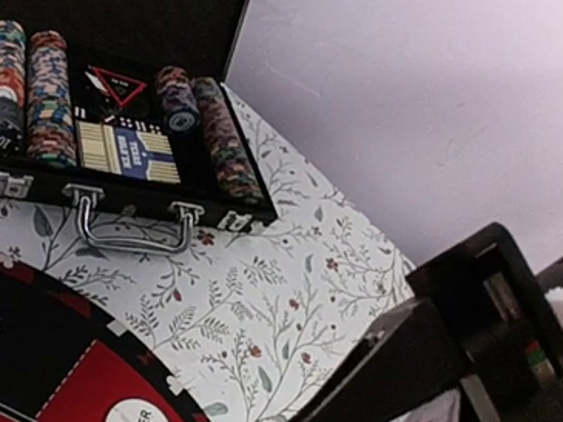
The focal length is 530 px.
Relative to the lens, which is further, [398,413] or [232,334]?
[232,334]

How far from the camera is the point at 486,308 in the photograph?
0.132 metres

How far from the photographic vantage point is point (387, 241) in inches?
27.34

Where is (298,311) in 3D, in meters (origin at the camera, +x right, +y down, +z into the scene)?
(0.016, 0.095, 0.490)

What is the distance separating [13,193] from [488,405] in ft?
1.170

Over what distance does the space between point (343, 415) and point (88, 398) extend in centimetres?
23.2

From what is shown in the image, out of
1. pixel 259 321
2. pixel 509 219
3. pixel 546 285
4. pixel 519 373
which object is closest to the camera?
pixel 519 373

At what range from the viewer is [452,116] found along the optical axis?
2.141ft

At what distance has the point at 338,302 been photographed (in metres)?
0.540

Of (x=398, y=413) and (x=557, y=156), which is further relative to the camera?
(x=557, y=156)

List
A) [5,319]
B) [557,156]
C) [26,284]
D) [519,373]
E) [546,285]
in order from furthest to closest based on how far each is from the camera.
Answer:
[557,156]
[26,284]
[5,319]
[546,285]
[519,373]

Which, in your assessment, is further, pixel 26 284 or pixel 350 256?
pixel 350 256

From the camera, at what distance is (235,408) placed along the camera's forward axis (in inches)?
14.69

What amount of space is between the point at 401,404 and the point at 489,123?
590 millimetres

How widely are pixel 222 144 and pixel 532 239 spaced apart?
1.432 ft

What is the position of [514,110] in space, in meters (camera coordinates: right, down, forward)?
(0.295, -0.131, 0.617)

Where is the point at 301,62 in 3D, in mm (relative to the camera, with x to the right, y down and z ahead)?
(30, -206, 712)

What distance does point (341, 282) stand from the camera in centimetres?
56.5

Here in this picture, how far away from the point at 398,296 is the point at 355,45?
0.328 metres

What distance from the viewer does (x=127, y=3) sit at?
524 millimetres

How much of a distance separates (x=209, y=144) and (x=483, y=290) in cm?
42.4

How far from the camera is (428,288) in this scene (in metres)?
0.148

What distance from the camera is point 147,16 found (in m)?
0.542
